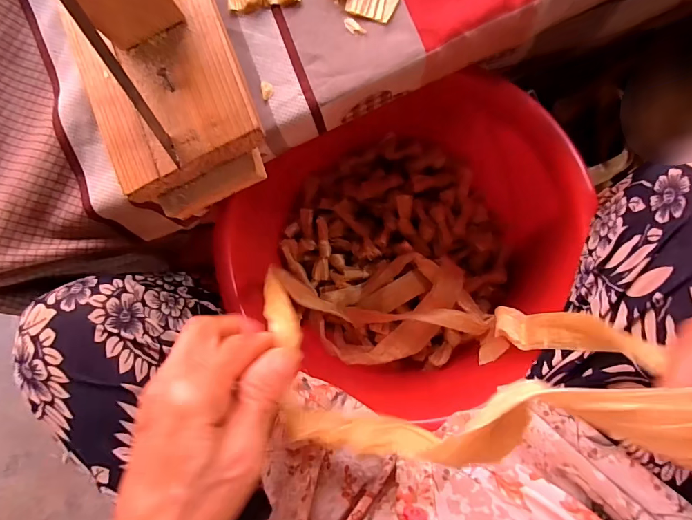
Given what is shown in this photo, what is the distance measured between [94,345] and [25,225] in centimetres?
9.9

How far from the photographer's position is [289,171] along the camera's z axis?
17.72 inches

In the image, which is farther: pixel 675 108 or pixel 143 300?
pixel 675 108

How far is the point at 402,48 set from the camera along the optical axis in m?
0.249

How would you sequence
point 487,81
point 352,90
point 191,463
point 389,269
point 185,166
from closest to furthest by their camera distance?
point 191,463, point 185,166, point 352,90, point 487,81, point 389,269

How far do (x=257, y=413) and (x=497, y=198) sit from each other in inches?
13.97

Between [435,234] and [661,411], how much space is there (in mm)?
341

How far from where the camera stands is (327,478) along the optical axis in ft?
0.903

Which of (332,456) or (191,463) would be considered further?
(332,456)

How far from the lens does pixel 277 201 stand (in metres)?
0.444

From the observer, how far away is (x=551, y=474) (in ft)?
0.846

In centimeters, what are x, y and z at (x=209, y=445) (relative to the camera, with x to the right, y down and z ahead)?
(-5.9, 8.1, 17.0)

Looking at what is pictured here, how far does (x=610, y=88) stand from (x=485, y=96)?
31.4cm

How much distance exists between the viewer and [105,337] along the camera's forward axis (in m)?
0.243

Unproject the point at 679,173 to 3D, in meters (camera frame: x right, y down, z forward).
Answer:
(0.200, -0.052, 0.234)

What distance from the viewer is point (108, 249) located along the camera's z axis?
29.0 cm

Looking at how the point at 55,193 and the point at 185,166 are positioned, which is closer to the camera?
the point at 185,166

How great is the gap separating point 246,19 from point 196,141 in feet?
0.347

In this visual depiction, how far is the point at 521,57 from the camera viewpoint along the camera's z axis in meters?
0.426

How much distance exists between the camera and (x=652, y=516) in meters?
0.226

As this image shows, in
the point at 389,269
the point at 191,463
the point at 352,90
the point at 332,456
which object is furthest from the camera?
the point at 389,269

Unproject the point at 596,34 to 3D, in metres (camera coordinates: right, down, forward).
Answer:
(0.276, -0.248, 0.431)

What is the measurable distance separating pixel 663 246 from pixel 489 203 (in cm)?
23.3
